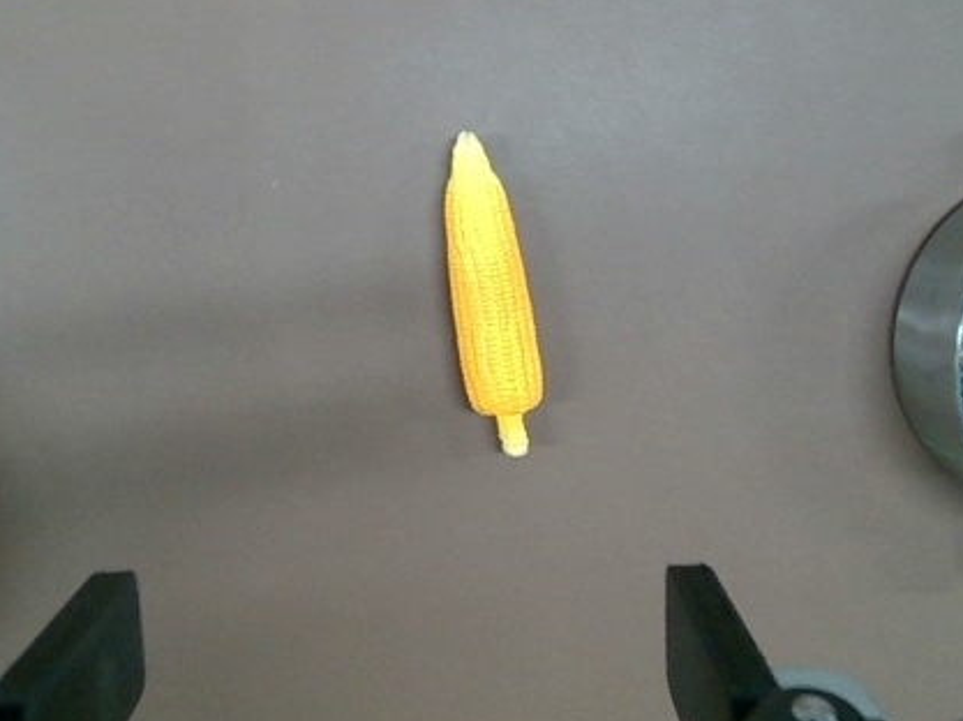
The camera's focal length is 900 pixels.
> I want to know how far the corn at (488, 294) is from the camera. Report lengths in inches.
21.6 inches
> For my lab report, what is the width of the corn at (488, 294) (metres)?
0.046 metres
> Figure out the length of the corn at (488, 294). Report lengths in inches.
8.2 inches
